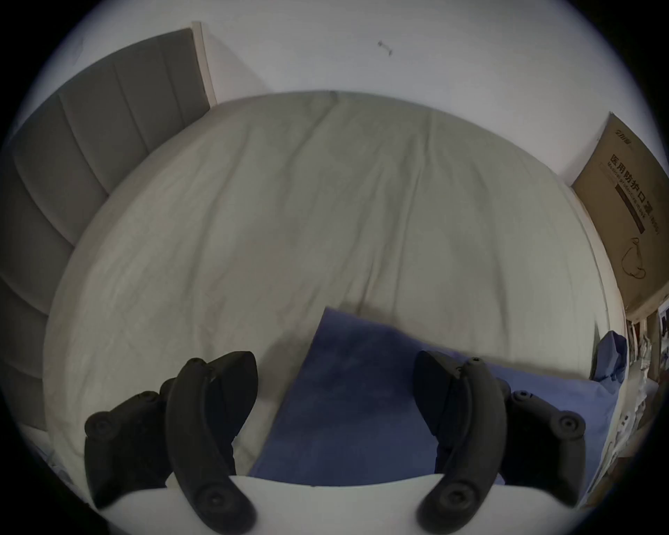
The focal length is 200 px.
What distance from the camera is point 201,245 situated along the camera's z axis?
0.14 meters

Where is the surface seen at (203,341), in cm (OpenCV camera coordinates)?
(-8.4, 4.7, 10.4)

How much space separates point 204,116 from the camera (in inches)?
14.97

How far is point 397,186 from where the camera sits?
17.2 cm

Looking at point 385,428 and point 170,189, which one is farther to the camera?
point 170,189

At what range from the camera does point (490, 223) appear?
154 millimetres

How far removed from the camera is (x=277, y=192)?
0.549 ft

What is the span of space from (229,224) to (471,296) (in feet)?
0.65

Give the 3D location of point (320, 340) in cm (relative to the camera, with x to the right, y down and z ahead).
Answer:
(-0.8, 4.1, 10.6)

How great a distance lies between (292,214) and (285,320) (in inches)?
3.32

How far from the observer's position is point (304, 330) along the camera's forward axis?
0.11 meters

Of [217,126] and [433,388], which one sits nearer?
[433,388]

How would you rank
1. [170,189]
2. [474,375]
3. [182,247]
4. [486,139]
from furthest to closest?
1. [486,139]
2. [170,189]
3. [182,247]
4. [474,375]

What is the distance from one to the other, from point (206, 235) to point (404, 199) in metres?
0.17

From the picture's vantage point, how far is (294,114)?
0.28 metres

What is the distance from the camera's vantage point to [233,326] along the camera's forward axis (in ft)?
0.36

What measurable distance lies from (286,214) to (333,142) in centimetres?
13.3

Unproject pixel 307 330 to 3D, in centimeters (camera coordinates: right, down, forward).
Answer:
(-1.6, 3.6, 10.9)

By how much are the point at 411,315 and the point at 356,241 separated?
0.206 ft

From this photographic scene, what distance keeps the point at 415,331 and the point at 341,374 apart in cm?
4.9

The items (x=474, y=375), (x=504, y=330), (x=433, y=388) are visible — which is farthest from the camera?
(x=504, y=330)

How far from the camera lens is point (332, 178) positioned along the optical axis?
177mm

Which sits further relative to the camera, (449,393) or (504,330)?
(504,330)
